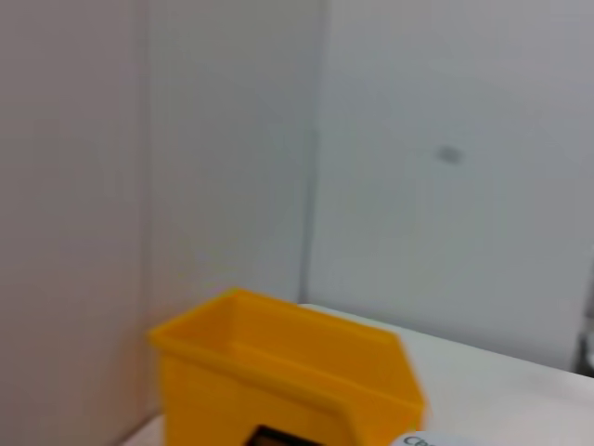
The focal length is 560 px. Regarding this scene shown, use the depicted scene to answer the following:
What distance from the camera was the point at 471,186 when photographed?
2.585ft

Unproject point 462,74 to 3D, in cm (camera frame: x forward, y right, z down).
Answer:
(75.8, 22.9, -20.1)

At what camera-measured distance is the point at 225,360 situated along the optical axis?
0.454 metres

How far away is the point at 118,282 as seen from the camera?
490mm

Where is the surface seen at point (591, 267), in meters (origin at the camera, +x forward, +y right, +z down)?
(0.760, 0.400, 0.056)

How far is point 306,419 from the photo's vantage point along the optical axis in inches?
17.17

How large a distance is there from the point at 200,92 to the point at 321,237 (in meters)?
0.390

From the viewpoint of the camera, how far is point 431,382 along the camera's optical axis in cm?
69.7

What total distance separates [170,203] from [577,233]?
54.2cm

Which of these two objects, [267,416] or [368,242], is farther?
[368,242]

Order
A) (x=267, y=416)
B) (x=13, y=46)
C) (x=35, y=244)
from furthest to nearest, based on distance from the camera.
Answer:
(x=267, y=416) → (x=35, y=244) → (x=13, y=46)

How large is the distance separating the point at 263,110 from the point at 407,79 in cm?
23.5

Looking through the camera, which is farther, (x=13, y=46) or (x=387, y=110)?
(x=387, y=110)

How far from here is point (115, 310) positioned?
49.5 centimetres

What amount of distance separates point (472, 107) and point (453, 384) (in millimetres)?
362

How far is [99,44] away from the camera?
0.422 m

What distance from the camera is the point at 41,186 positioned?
39.8 cm
